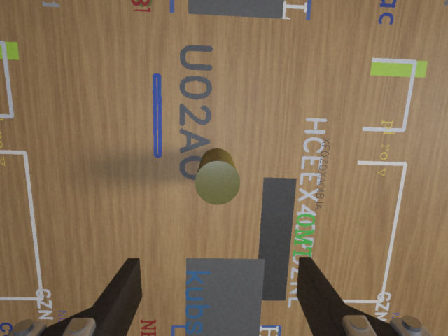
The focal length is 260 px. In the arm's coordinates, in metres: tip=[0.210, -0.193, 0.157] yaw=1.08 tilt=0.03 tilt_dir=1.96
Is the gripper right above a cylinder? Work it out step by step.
Cylinder: pixel (217, 177)
Where the gripper would land: (217, 185)
Gap right in the image ~ 0.000 m
Gap up in the image ~ 0.026 m
Image right, in the arm's axes = (cos(yaw), sin(yaw)) = (cos(1.08), sin(1.08)) = (0.471, 0.882)
Image up, in the arm's axes = (-sin(yaw), cos(yaw)) = (-0.882, 0.471)
Move = gap right * image right + gap up * image up = 0.000 * (0.471, 0.882) + 0.026 * (-0.882, 0.471) = (-0.023, 0.012) m
Goal = tip + move = (0.210, -0.193) + (-0.023, 0.012) = (0.187, -0.181) m
Distance to move = sqrt((-0.023)**2 + 0.012**2) = 0.026 m
Lined up (within 0.02 m)? 0.026 >= 0.02, so no
